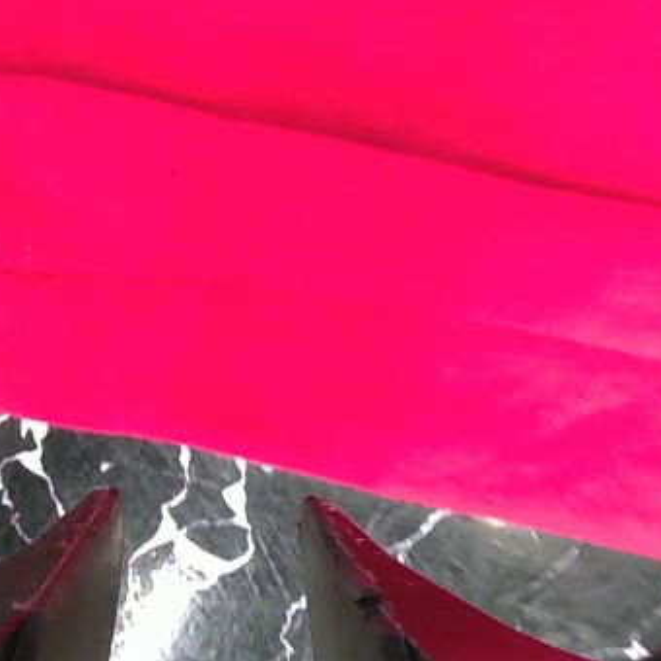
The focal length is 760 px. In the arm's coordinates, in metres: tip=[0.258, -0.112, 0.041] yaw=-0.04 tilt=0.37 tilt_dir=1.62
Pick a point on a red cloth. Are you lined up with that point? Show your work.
Red cloth: at (465, 230)
Where the gripper would land: (215, 460)
Error right in the image ~ 0.047 m
Error up in the image ~ 0.052 m
Image right, in the arm's axes = (cos(yaw), sin(yaw)) = (cos(-0.04), sin(-0.04)) = (0.999, -0.040)
Image up, in the arm's axes = (-sin(yaw), cos(yaw)) = (0.040, 0.999)
Move = error right * image right + error up * image up = 0.047 * (0.999, -0.040) + 0.052 * (0.040, 0.999) = (0.049, 0.050) m
Target = tip + move = (0.258, -0.112) + (0.049, 0.050) = (0.307, -0.062) m
Length of the move = sqrt(0.049**2 + 0.050**2) = 0.070 m
Lined up (within 0.02 m)? 0.070 >= 0.02, so no
